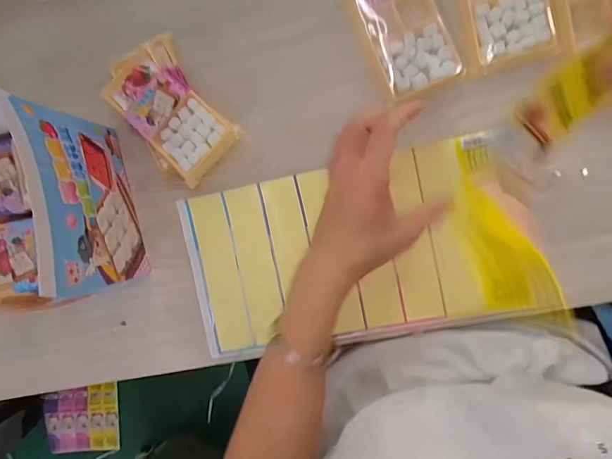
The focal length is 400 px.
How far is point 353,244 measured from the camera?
0.311 metres

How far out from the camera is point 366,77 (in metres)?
0.388

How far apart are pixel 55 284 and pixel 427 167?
1.125 ft

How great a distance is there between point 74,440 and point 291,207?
1244 mm

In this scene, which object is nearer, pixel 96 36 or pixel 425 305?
pixel 425 305

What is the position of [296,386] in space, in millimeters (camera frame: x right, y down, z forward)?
(-7, 119, 302)

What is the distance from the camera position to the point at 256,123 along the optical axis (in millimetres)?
400

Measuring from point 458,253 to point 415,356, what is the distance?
0.111m

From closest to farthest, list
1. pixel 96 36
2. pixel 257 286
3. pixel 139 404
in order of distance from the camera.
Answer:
pixel 257 286, pixel 96 36, pixel 139 404

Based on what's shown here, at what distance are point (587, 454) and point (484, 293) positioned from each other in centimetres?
21.5

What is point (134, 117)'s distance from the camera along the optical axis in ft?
1.368

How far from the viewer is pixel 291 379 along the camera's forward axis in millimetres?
302

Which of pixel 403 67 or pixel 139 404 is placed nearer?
pixel 403 67

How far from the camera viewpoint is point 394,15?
383mm

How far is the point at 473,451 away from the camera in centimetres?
20.9

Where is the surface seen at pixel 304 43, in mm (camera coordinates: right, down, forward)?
(-1, -181, 385)

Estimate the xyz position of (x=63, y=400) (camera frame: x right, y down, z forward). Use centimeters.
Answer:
(-73.6, 51.8, 121.0)

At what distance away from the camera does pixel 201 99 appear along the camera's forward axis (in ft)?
1.337

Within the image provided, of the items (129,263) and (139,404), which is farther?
(139,404)

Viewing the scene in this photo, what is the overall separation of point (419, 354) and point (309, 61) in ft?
0.972

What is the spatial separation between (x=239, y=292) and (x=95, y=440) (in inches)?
45.31

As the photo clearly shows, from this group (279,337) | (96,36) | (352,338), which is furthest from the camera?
(96,36)

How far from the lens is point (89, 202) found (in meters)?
0.365
